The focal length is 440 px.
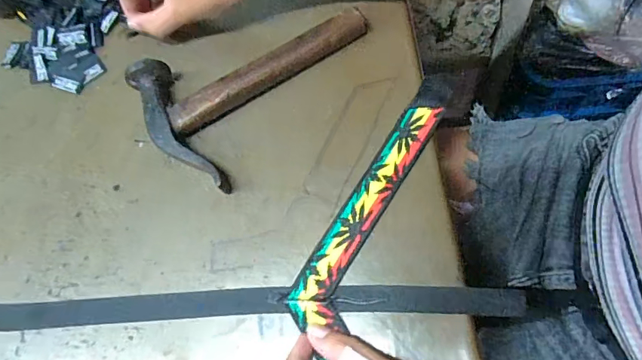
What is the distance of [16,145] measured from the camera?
0.376m

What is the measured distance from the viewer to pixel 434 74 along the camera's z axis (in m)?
0.834

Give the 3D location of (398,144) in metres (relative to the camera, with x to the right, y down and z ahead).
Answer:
(0.058, -0.027, 0.317)

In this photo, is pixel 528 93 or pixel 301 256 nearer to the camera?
pixel 301 256

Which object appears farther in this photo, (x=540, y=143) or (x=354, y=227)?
(x=540, y=143)

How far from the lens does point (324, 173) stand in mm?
326

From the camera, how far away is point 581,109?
807mm

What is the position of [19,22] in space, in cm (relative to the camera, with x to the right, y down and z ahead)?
(-26.4, -14.1, 41.3)

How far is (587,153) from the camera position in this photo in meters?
0.402

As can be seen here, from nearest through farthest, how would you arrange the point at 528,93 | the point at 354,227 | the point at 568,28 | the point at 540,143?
1. the point at 354,227
2. the point at 540,143
3. the point at 568,28
4. the point at 528,93

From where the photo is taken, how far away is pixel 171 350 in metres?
0.303

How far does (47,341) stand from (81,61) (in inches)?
8.70

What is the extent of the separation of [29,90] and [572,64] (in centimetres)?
78.8

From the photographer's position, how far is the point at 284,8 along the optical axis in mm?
387

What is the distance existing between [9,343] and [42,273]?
46 millimetres

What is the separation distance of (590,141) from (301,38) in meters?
0.296

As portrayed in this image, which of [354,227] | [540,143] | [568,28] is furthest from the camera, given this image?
[568,28]

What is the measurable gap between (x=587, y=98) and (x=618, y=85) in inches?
2.21

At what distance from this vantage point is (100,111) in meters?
0.378

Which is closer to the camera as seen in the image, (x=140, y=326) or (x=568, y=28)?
(x=140, y=326)

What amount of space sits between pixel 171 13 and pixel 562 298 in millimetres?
410

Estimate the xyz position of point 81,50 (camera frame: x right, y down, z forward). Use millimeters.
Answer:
(-202, -111, 394)

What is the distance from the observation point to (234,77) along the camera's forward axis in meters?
0.342
